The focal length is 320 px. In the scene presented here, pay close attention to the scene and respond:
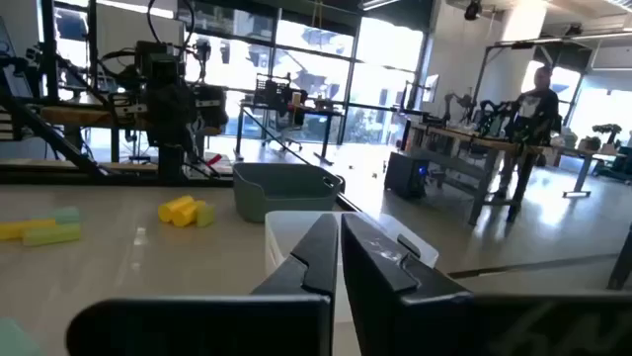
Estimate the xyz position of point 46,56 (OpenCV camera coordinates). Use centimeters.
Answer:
(-130.9, -57.7, 156.2)

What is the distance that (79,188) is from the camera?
624 mm

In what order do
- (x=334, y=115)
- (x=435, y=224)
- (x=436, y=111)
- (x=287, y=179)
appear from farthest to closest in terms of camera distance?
(x=334, y=115) > (x=436, y=111) > (x=435, y=224) > (x=287, y=179)

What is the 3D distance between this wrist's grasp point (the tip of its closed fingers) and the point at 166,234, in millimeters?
460

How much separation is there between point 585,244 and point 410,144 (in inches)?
76.81

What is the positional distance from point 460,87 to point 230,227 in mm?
4311

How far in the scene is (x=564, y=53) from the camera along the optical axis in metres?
4.511

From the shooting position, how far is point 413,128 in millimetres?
4001

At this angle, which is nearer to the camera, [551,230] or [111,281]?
[111,281]

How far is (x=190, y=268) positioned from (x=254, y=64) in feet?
13.383

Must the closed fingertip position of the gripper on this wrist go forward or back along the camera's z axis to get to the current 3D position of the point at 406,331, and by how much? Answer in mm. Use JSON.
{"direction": "back", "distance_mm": 57}

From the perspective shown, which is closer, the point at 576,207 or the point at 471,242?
the point at 471,242

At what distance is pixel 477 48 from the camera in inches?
163.94

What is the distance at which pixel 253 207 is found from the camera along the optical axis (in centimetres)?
56.6

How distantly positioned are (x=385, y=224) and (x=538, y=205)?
437.2 centimetres

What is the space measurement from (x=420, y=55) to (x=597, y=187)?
3.584m

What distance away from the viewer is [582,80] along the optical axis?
15.054 ft

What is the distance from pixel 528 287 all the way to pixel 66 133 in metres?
2.790

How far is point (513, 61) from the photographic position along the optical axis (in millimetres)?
3898

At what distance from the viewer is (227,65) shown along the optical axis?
4081 millimetres

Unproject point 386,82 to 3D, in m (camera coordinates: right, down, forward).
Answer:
(1.042, -1.324, 4.620)

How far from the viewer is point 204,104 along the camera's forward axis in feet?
1.980

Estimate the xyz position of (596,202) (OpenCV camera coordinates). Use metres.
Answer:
(3.838, 0.372, 4.317)

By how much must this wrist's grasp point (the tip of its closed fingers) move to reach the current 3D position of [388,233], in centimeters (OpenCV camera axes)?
(10.0, 6.9, 36.8)

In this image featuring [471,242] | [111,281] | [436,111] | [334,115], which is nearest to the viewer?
[111,281]

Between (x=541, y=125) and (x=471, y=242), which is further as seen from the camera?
(x=541, y=125)

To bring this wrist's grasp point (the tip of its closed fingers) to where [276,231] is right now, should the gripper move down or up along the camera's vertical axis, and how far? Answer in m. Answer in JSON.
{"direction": "down", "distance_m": 0.058}
